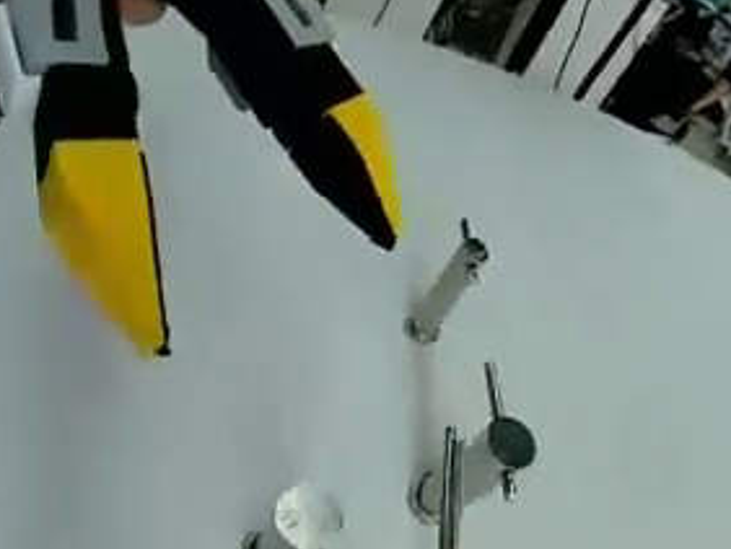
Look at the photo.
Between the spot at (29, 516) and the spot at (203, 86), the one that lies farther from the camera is the spot at (203, 86).
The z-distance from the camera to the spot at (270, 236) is 28.7 cm.
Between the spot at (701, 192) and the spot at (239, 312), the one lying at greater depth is the spot at (701, 192).
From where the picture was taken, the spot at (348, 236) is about 30.4 cm away.
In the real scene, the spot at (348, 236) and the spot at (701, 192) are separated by 45.9 cm, point to point.
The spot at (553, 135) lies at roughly 47.5 cm from the camera.
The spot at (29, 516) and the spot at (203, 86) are 29.2 cm apart.
